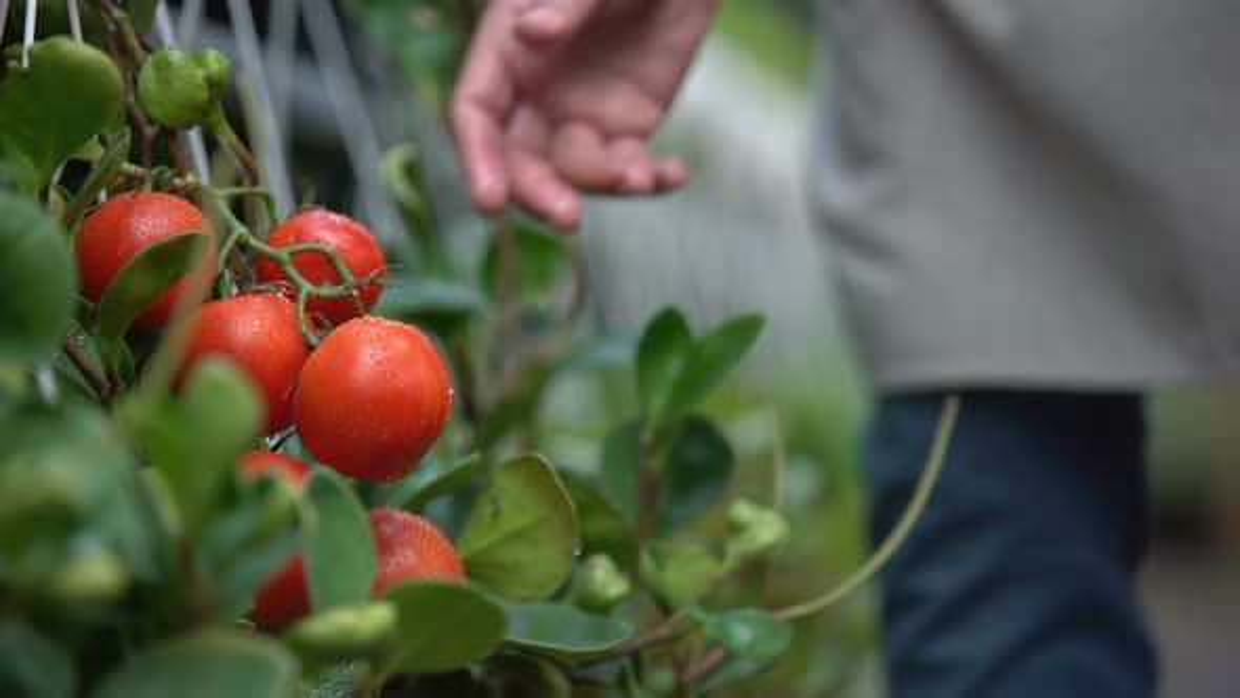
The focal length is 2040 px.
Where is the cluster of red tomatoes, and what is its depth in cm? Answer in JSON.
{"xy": [299, 381], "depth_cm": 75.3}
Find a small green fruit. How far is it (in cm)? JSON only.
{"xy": [175, 89], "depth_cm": 81.5}
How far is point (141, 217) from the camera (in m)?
0.76
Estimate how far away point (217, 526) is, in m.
0.61
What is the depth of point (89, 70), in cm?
72.1
